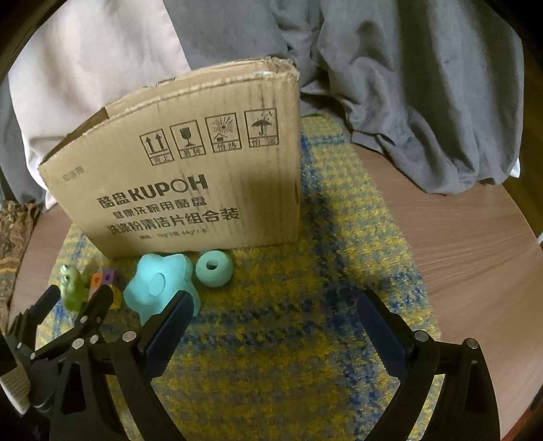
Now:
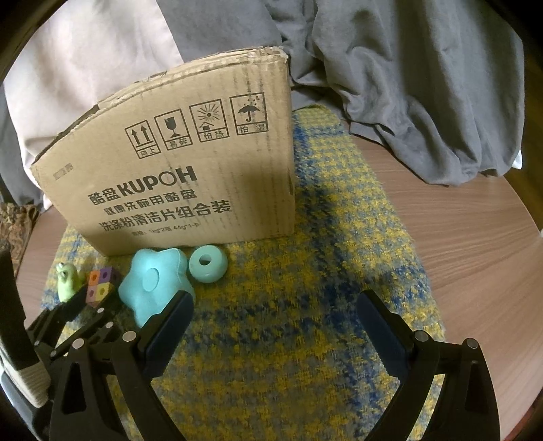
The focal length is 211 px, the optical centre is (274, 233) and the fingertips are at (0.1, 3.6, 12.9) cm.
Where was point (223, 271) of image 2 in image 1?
[229, 275]
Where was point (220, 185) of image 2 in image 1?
[229, 193]
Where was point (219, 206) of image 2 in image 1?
[227, 214]
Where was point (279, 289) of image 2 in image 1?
[283, 293]
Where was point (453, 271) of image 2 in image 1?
[448, 278]
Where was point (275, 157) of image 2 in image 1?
[284, 168]
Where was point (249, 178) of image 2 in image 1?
[258, 188]
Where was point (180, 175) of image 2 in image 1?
[191, 183]
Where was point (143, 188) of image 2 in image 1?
[154, 194]
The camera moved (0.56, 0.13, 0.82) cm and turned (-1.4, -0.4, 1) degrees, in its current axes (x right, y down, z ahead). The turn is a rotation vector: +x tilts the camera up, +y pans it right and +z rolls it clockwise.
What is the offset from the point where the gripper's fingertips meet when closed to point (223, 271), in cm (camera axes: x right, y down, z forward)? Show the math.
In image 1: (229, 275)
Lens distortion: small
With the camera's turn undone = (229, 275) rotated by (1.4, 0.4, -1) degrees = (231, 270)
Disparity in x = 231 - 223 = 8 px, too small to triangulate
Depth by eye ≈ 17.1 cm
Right of the camera ≈ -4.3 cm
Down from the camera ≈ 3.2 cm
Offset = (right, down, depth) - fingertips = (-4.3, 3.2, 17.1) - (0.1, 3.6, 12.9) = (-4.4, -0.4, 4.2) cm
Is that point where the fingertips would close? no
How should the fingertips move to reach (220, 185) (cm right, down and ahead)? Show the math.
In image 1: (229, 193)
Lens distortion: too large to triangulate
Depth by eye ≈ 13.3 cm
Right of the camera ≈ -3.6 cm
Down from the camera ≈ -3.1 cm
Offset = (right, down, depth) - fingertips = (-3.6, -3.1, 13.3) - (0.1, 3.6, 12.9) = (-3.7, -6.7, 0.4) cm
Is that point where the fingertips would close? no
